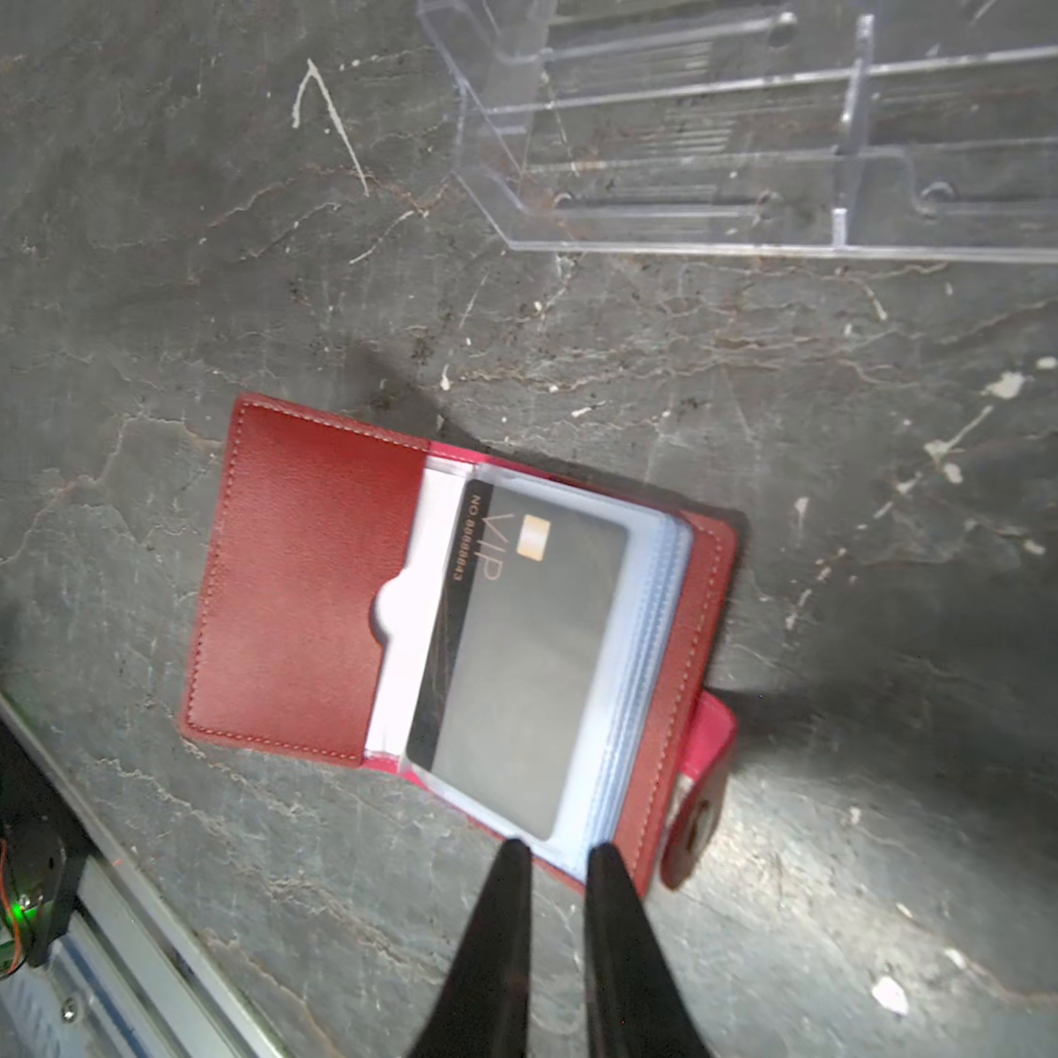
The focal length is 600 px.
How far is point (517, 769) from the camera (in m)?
0.169
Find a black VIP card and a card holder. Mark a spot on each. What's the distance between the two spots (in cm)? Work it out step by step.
Black VIP card: pixel (533, 556), depth ≈ 17.0 cm
Card holder: pixel (322, 487), depth ≈ 18.5 cm
Difference across the image ≈ 6.9 cm
Depth difference = 18.5 − 17.0 = 1.5 cm
Total distance = √(difference across the image² + depth difference²) = √(6.9² + 1.5²) = 7.1 cm
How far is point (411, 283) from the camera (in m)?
0.211
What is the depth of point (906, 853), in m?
0.136
